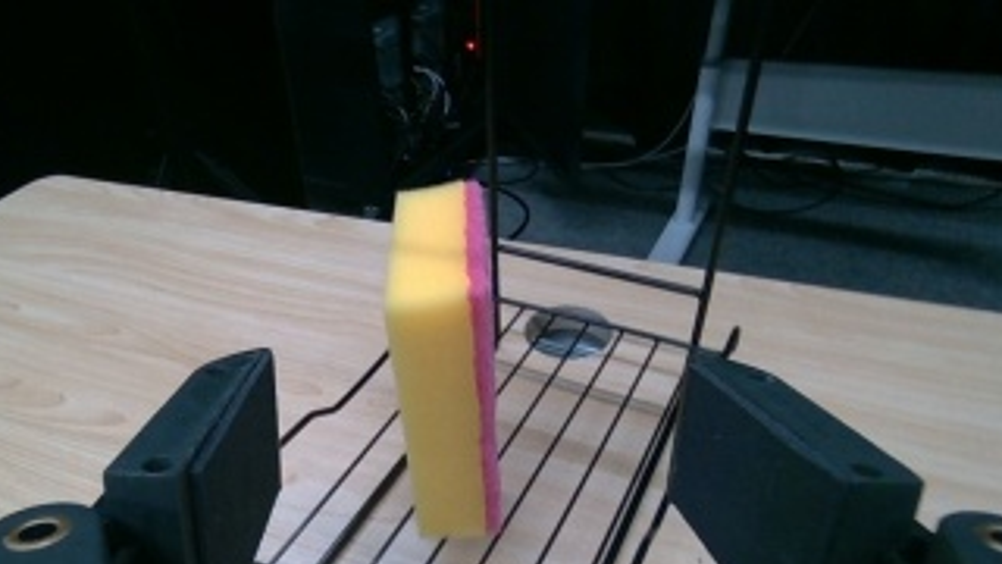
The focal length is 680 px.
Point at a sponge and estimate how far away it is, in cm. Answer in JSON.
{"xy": [439, 358], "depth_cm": 19.6}
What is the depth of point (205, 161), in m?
1.412
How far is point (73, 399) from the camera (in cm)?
39.9
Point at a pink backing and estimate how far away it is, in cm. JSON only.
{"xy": [480, 358], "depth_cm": 19.6}
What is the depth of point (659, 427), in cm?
32.4
